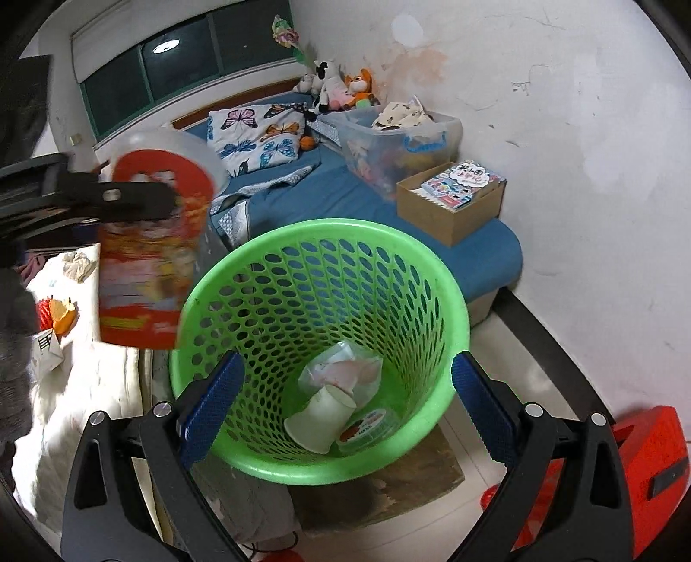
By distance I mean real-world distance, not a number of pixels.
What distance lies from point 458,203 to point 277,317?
1.771 feet

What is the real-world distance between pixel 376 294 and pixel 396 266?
0.064 metres

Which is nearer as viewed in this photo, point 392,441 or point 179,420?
point 179,420

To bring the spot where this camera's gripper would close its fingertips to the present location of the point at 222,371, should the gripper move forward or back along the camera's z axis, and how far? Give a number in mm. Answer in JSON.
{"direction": "back", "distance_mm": 39}

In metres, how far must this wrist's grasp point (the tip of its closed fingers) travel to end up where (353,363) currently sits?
0.264

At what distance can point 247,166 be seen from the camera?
4.173 feet

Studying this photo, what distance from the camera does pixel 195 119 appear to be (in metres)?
1.382

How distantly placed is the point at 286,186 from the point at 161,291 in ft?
3.285

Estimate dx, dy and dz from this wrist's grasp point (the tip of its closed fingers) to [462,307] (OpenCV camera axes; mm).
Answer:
(91, -14, 70)

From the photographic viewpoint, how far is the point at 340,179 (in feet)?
3.263

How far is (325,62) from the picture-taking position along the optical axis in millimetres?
1126

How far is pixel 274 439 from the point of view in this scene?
0.252m

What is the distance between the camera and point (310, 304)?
0.378m

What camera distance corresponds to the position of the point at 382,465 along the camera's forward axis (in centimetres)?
13.0

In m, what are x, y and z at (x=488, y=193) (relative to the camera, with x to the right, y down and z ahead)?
(0.387, -0.235, 0.635)

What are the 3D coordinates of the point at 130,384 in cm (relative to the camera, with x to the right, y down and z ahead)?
(-17.0, 8.3, 14.4)

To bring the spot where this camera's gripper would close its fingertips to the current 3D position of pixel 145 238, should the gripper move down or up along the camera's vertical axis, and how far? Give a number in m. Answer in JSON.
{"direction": "up", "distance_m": 0.056}

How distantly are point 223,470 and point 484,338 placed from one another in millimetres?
881

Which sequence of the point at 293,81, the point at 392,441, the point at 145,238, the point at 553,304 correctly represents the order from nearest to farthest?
the point at 145,238
the point at 392,441
the point at 553,304
the point at 293,81

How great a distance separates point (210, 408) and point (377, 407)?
327 millimetres

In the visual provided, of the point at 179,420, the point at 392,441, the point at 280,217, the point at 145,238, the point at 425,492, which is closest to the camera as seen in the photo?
the point at 179,420

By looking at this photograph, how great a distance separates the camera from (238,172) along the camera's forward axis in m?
1.286

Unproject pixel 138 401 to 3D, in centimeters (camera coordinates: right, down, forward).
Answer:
(-15.6, 9.2, 13.6)

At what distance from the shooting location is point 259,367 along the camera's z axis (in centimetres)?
34.5

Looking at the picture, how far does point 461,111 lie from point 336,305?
2.445ft

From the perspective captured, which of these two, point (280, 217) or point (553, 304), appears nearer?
point (553, 304)

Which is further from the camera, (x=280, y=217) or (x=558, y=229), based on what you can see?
(x=280, y=217)
